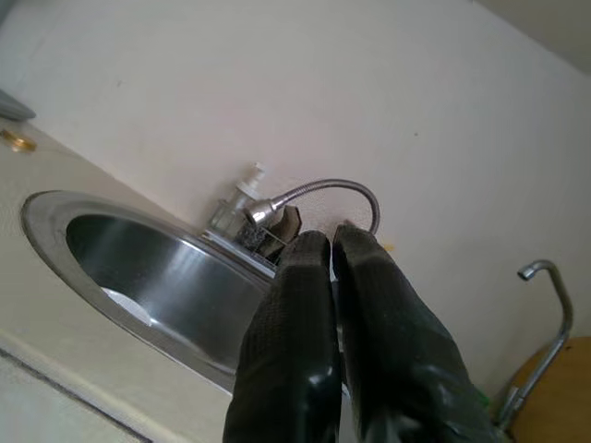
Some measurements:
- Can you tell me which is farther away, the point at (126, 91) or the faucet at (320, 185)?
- The point at (126, 91) is farther.
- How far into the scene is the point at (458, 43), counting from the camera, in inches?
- Its depth is about 32.4 in.
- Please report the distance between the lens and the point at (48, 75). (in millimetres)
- Roughly 798 mm.
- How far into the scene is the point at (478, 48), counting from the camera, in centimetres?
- Close to 82.5 cm.
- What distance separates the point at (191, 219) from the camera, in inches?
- Close to 31.0 in.
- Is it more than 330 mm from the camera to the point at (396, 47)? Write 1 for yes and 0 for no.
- 1
